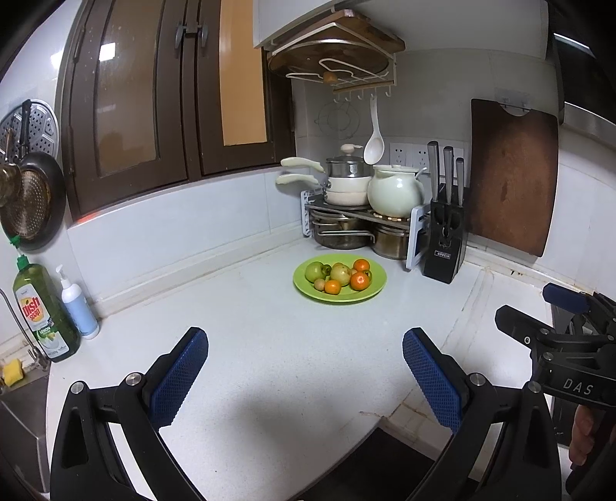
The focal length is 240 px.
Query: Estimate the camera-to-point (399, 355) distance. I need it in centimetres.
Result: 34.5 cm
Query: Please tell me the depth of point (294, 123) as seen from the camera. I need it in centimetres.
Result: 75.4 cm
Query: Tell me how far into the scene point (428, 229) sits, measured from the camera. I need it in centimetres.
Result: 61.3 cm
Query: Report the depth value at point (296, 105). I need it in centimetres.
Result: 71.6 cm
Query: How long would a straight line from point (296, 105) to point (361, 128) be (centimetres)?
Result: 25.2 cm
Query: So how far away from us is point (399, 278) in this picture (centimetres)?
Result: 56.1 cm
